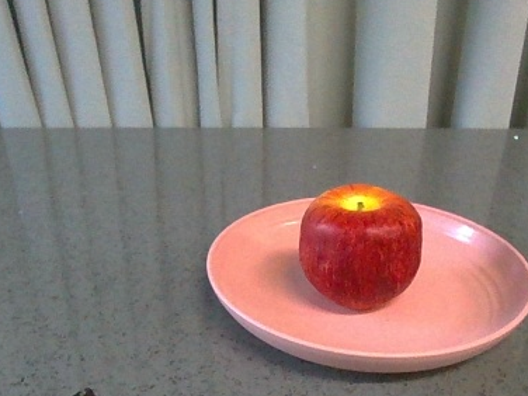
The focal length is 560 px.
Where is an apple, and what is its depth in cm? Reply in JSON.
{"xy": [363, 229], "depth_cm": 29.7}
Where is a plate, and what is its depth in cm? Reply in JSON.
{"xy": [471, 292], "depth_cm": 35.0}
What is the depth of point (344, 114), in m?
0.746
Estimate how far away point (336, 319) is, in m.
0.328
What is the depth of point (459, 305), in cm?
33.9
